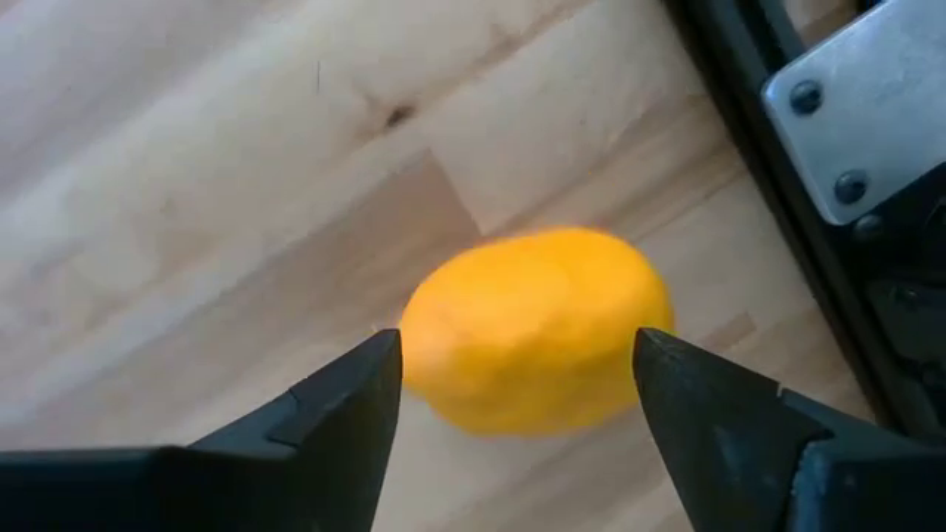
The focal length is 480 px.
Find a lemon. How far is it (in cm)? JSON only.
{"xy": [535, 328], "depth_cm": 13.1}
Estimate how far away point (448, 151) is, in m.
0.156
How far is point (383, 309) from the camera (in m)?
0.165
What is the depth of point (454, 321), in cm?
13.4
